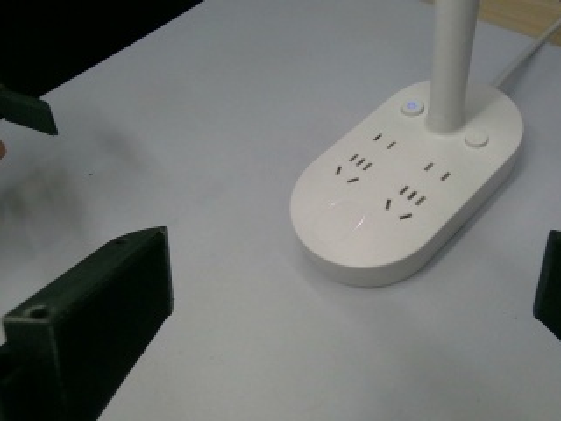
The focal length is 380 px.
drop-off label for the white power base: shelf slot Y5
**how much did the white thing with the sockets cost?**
can't tell from the photo

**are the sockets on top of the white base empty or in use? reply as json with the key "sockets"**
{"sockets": "empty"}

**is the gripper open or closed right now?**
it's open, with its dark fingers spread wide apart.

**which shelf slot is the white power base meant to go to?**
shelf slot Y5

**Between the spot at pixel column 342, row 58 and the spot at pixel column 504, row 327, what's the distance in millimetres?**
Approximately 282 mm

